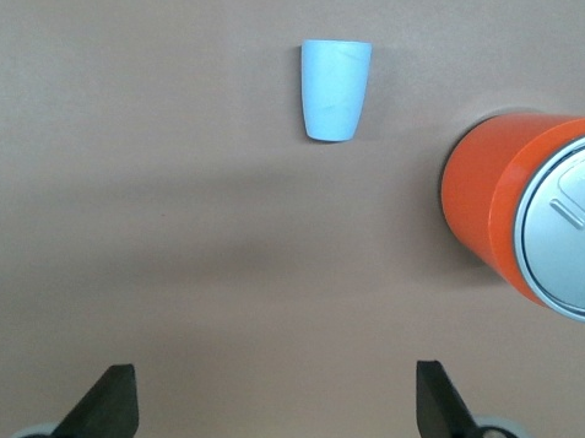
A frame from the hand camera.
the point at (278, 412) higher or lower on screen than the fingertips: Lower.
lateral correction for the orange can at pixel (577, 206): Right.
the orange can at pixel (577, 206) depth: 38.3 cm.
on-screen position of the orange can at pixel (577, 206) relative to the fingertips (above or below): Above.
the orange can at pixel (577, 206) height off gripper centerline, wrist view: 2.5 cm up.
